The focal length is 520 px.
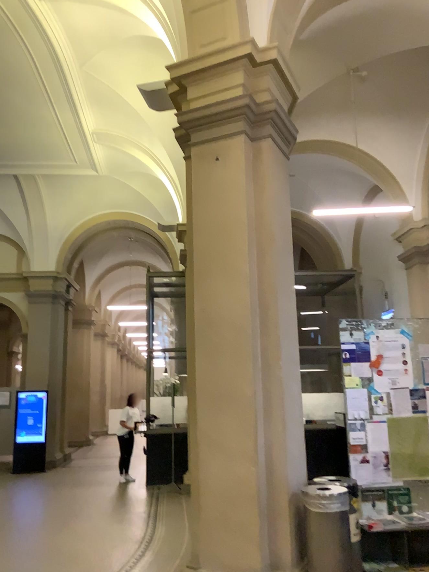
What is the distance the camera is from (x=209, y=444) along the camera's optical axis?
4306mm

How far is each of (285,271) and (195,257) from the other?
0.85 metres

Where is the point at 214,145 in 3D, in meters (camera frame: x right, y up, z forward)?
(0.00, 1.29, 4.75)

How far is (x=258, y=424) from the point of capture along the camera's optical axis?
13.7ft

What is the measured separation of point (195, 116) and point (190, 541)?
3.77 m

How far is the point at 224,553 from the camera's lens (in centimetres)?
409

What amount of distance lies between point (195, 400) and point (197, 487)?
72 cm

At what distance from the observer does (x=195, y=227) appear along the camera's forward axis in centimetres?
475

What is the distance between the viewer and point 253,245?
4564 millimetres

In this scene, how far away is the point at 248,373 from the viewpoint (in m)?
4.26

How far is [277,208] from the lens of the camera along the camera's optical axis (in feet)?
16.3

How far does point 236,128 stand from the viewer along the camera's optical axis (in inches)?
187

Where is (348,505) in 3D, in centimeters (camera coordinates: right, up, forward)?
(104, -171, 404)

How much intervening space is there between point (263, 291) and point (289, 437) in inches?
50.5

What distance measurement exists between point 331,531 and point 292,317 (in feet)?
5.85

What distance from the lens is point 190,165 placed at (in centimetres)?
486

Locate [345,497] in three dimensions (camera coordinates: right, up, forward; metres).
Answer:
(1.03, -1.66, 4.06)

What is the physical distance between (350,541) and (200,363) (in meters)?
1.81
